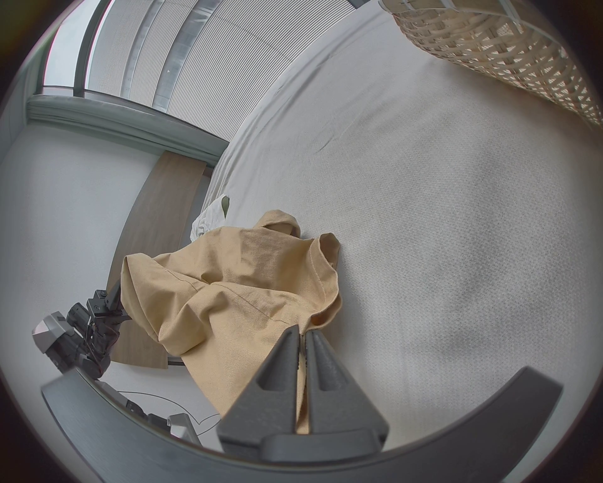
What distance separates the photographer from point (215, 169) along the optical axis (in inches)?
45.46

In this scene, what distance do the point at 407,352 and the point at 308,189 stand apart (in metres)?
0.183

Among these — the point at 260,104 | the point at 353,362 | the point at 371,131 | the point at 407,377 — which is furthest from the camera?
the point at 260,104

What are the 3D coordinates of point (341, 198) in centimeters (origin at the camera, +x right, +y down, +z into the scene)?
(3.8, -4.1, 14.9)

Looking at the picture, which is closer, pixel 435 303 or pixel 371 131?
pixel 435 303

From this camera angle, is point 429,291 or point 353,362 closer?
point 429,291

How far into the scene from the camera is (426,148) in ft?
0.303

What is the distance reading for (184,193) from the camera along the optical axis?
100.5 cm

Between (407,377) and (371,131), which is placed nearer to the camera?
(407,377)

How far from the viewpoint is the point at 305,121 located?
0.793 ft

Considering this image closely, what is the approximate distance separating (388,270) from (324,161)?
0.465 feet

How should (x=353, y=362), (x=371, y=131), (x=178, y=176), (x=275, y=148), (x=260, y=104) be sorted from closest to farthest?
(x=353, y=362) < (x=371, y=131) < (x=275, y=148) < (x=260, y=104) < (x=178, y=176)

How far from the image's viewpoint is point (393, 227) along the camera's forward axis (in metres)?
0.106

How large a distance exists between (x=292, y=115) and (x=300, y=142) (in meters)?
0.122

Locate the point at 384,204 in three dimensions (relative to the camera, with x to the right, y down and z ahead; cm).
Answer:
(6.3, -2.8, 11.5)

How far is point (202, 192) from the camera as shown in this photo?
3.844 feet

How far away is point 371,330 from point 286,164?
0.249m

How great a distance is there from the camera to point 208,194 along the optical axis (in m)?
1.021

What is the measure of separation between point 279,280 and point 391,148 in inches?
5.73

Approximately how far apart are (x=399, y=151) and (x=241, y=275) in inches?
6.62

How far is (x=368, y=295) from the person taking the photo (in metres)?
0.110

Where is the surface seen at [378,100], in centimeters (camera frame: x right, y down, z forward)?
(8.4, -15.2, 13.2)

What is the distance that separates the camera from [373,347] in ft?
0.314
